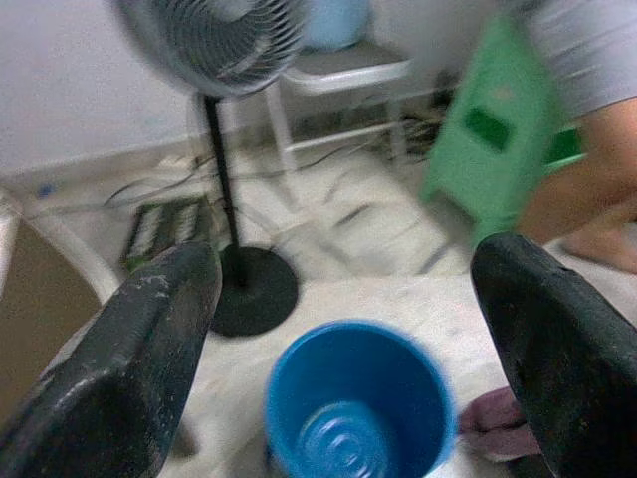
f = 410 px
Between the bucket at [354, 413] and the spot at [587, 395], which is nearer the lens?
the spot at [587, 395]

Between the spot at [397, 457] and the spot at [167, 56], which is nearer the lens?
the spot at [167, 56]

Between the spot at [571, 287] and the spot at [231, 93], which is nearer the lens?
the spot at [571, 287]

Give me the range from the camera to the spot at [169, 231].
928 mm

